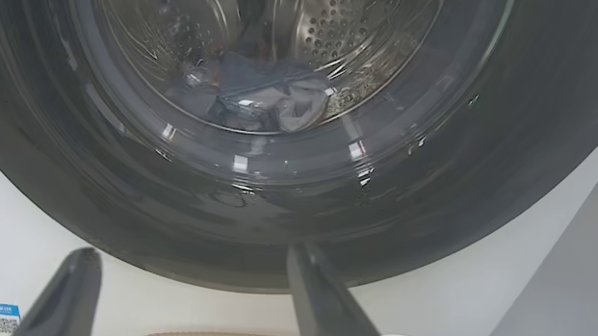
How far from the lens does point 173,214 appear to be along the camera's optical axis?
0.35 metres

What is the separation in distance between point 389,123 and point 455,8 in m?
0.10

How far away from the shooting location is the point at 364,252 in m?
0.38

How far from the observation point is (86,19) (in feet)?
0.99

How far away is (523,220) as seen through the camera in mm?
440

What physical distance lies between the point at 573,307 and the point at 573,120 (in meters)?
0.55

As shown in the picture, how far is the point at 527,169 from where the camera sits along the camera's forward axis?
363mm

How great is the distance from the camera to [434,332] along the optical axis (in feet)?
1.70

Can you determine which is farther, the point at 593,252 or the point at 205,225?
the point at 593,252

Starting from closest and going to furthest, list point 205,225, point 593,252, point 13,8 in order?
point 13,8 < point 205,225 < point 593,252

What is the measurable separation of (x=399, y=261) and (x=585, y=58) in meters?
0.19

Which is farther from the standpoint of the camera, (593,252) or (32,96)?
(593,252)

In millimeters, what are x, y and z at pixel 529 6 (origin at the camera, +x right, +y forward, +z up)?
(140, 318, 100)

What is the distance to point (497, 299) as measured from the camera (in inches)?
19.61

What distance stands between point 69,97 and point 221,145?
0.13 meters

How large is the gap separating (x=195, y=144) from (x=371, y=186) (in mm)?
141

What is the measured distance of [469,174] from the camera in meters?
0.36

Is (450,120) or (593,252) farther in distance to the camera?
(593,252)

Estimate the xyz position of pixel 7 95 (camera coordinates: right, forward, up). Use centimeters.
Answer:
(-19.1, 28.0, 4.8)

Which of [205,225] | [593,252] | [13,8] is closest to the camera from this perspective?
[13,8]

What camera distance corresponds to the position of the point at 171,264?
36.7cm

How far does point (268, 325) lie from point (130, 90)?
27.8 centimetres

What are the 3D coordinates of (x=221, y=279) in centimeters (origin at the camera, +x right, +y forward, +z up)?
(-6.4, 38.3, -9.4)
